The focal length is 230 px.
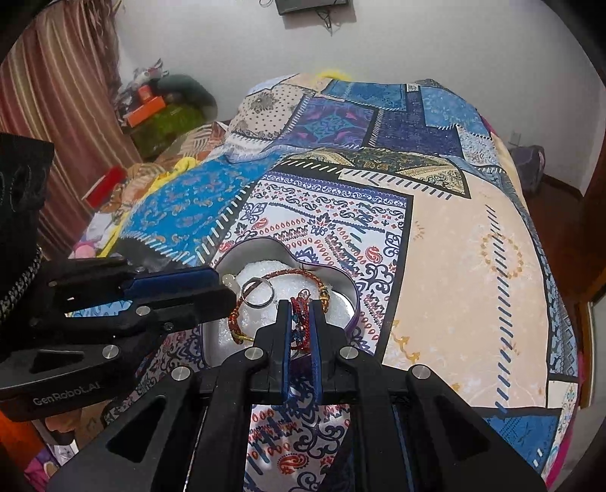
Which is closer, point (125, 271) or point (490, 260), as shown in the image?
point (125, 271)

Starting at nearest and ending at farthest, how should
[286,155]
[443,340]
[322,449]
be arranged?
[322,449], [443,340], [286,155]

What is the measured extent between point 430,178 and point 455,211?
57mm

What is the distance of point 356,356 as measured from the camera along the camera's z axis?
75 mm

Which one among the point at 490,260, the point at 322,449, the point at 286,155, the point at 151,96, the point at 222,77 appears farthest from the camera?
the point at 222,77

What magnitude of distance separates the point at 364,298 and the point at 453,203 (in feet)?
0.509

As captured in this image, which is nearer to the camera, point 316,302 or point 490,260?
point 316,302

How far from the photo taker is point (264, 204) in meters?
0.235

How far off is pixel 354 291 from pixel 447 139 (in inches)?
19.34

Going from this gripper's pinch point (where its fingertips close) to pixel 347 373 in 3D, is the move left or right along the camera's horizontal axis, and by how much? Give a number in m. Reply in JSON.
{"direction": "right", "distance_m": 0.017}

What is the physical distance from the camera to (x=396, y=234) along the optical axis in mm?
194

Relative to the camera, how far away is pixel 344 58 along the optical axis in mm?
964

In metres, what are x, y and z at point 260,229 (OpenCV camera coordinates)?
(-0.032, -0.019, 0.214)

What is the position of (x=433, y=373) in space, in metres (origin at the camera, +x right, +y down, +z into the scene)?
(0.047, 0.042, 0.061)

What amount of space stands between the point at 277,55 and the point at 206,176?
4.245 feet

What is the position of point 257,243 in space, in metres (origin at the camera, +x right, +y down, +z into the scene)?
(-0.027, -0.005, 0.169)

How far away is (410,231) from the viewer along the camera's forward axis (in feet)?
0.636

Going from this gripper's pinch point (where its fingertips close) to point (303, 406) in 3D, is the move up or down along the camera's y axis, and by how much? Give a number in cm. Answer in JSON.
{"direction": "down", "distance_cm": 5.5}

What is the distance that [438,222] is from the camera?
0.196 metres

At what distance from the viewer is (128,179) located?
831 mm

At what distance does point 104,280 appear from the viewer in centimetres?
9.9

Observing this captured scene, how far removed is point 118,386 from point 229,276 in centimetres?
11.2

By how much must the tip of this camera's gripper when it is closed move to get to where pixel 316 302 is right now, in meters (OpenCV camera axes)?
(0.009, -0.011, -0.016)

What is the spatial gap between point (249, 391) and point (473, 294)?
17.8 centimetres

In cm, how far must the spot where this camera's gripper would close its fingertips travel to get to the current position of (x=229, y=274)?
6.2

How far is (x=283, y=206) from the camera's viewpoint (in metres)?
0.228

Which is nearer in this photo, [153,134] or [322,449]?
[322,449]
